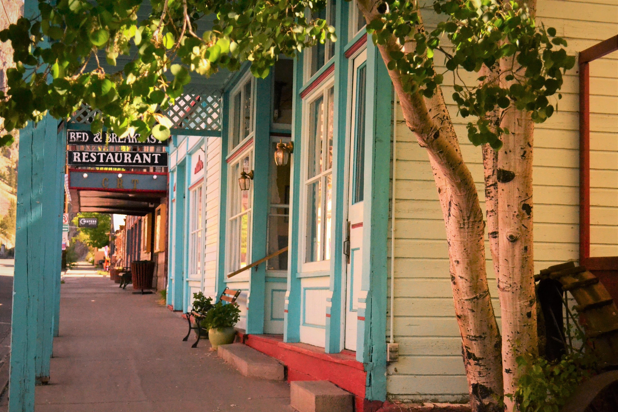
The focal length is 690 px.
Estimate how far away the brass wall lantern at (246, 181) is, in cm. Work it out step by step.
Edges: (252, 170), (243, 190)
Real span ≈ 29.4 cm
Span in the image = √((252 − 243)² + (190 − 170)²) = 22 px
Distance from the camera = focal length × real span / span in the image = 690 × 29.4 / 22 = 922.1 cm
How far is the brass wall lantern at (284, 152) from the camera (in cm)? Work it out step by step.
Edges: (290, 141), (284, 165)
Real span ≈ 26.9 cm
Span in the image = √((290 − 284)² + (165 − 141)²) = 25 px
Distance from the camera = focal length × real span / span in the image = 690 × 26.9 / 25 = 742.4 cm
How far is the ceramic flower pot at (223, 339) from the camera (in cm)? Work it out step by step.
Edges: (208, 337), (234, 337)
Real span ≈ 34.6 cm
Span in the image = 234 − 208 = 26 px
Distance from the camera = focal length × real span / span in the image = 690 × 34.6 / 26 = 918.2 cm
